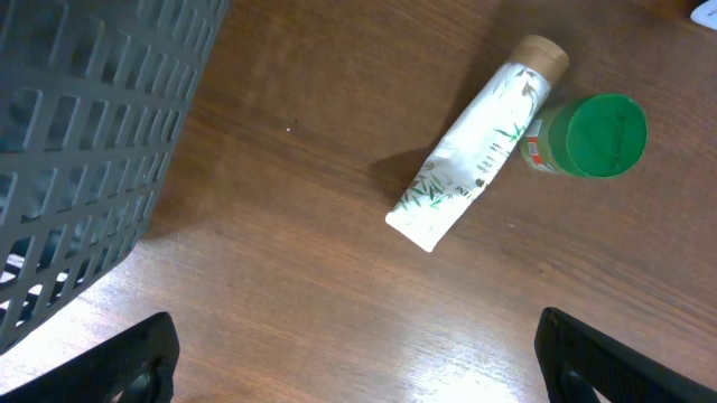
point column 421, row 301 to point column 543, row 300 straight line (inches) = 5
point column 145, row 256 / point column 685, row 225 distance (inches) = 22
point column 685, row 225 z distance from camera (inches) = 15
